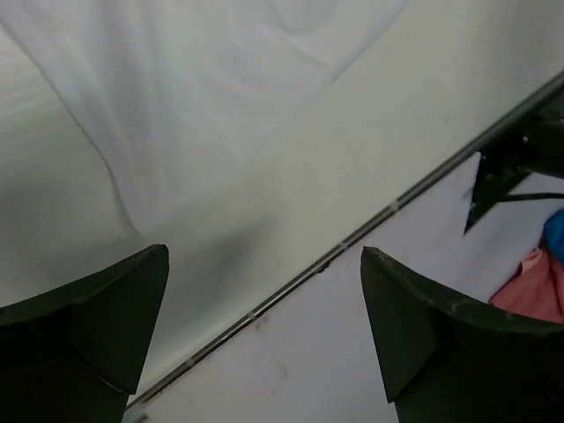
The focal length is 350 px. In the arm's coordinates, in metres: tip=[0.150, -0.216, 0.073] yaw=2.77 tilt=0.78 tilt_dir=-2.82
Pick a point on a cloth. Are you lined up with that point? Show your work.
Cloth: pixel (174, 85)
Spot straight below the gripper: (200, 208)
Gap right in the picture ≈ -0.007 m
Gap up in the picture ≈ 0.066 m
Picture right, in the arm's axes = (cos(yaw), sin(yaw)) = (cos(2.77), sin(2.77)) = (-0.932, 0.363)
Picture up, in the arm's axes = (-sin(yaw), cos(yaw)) = (-0.363, -0.932)
Move = gap right · picture right + gap up · picture up = -0.007 · (-0.932, 0.363) + 0.066 · (-0.363, -0.932) = (-0.017, -0.064) m
Goal = tip + move = (0.150, -0.216) + (-0.017, -0.064) = (0.133, -0.280) m
Distance to move = √((-0.017)² + (-0.064)²) = 0.066 m
Lined up (within 0.02 m)? 0.066 ≥ 0.02, so no
